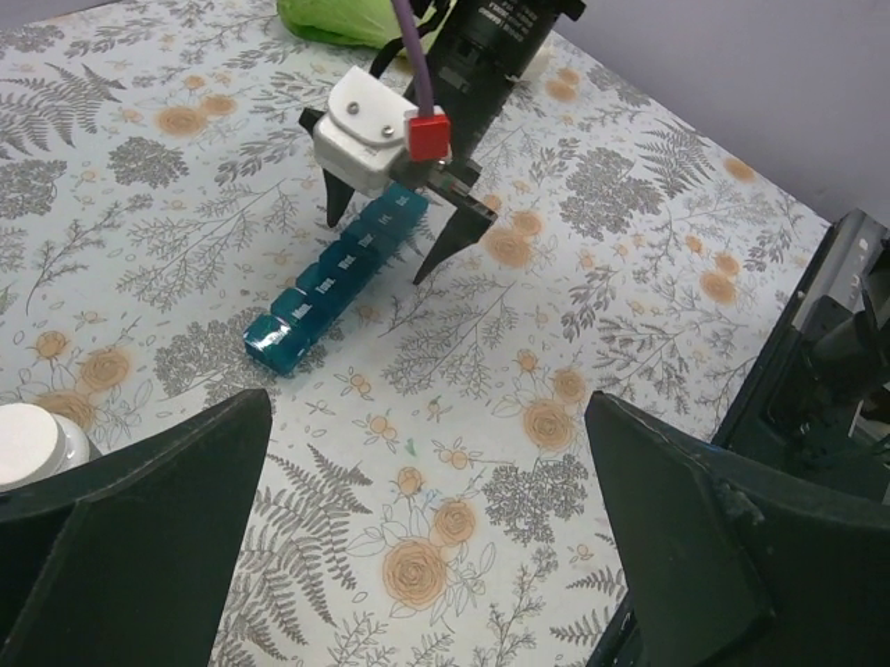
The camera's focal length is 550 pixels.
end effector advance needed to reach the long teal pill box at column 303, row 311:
177 mm
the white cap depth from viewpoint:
242 mm
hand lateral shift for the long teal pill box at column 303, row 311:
91 mm left
